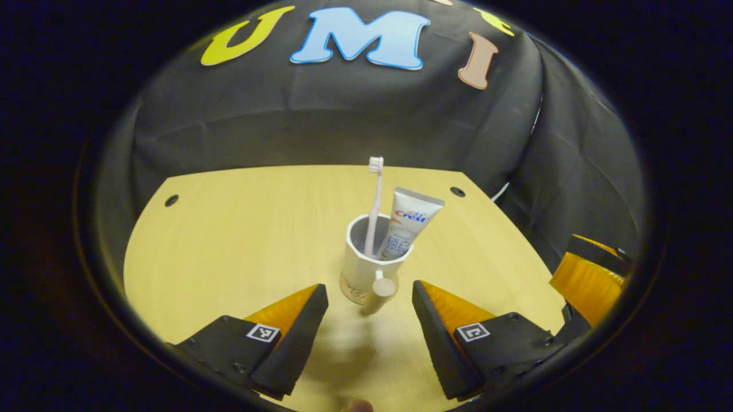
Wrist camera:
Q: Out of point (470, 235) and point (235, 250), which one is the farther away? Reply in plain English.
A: Point (470, 235), it's more distant.
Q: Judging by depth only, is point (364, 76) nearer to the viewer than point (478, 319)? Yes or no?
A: No.
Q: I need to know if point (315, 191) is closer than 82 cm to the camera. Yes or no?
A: Yes.
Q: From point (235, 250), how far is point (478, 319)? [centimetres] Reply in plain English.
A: Roughly 35 cm in a straight line.
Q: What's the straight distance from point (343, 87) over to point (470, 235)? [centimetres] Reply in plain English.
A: Straight line: 53 cm.
